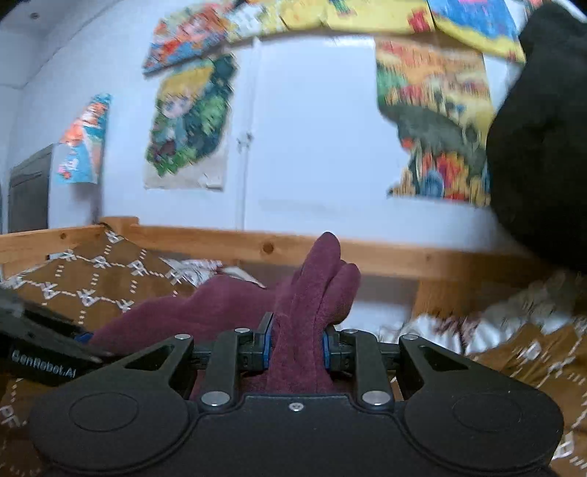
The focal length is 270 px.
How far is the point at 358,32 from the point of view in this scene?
462 mm

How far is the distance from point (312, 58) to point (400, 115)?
23.7cm

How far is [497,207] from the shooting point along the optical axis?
0.26 m

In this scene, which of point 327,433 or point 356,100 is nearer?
point 327,433

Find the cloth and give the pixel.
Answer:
[312, 294]

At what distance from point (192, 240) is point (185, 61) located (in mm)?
513

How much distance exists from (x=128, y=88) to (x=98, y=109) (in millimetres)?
120

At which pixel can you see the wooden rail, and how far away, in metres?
[220, 242], 0.532 metres

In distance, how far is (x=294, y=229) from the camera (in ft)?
1.83

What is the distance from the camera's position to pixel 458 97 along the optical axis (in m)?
0.43

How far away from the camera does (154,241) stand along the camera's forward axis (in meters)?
0.57

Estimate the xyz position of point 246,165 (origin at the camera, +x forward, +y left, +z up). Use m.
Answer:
(0.569, 0.110, 0.190)

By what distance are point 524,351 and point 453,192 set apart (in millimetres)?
348

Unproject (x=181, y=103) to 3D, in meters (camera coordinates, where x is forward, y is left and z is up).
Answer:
(0.594, 0.305, 0.392)

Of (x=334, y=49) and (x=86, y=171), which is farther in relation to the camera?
(x=86, y=171)

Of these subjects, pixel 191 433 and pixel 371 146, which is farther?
pixel 371 146

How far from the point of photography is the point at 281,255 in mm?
500

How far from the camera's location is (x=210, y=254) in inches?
21.22

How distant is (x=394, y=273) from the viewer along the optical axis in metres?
0.45
